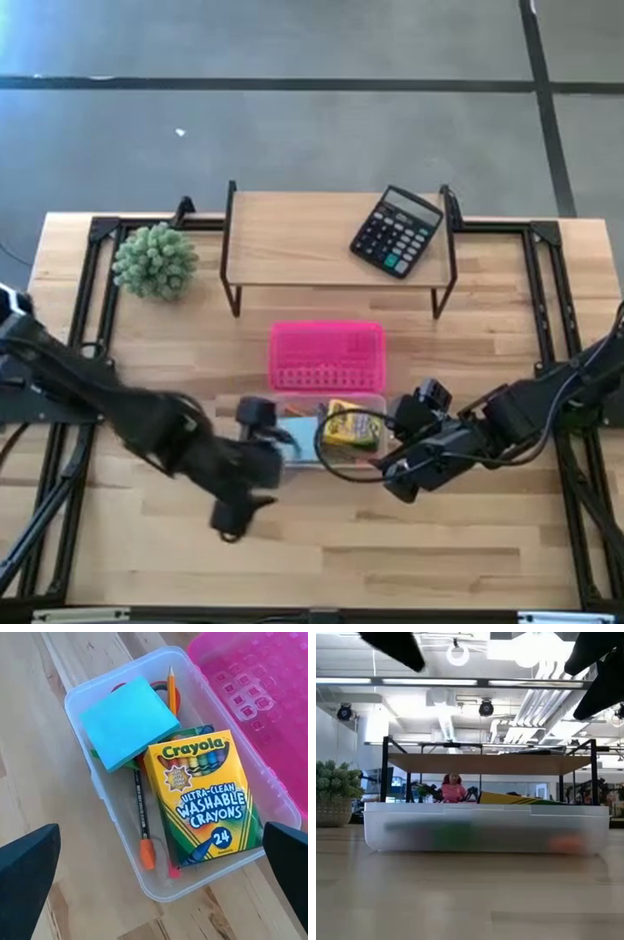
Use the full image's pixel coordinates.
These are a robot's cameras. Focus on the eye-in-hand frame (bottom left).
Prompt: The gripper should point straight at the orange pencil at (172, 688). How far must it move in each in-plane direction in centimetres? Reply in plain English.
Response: The offset is 2.2 cm to the right and 5.1 cm up.

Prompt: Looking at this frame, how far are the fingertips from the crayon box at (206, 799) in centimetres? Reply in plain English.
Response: About 11.2 cm.

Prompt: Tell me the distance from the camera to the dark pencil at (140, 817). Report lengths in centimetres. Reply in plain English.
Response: The camera is 25.6 cm from the dark pencil at (140, 817).

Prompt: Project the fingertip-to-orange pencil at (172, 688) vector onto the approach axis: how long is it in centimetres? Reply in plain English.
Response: Approx. 19.0 cm.

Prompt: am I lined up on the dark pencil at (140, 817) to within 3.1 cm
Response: nope

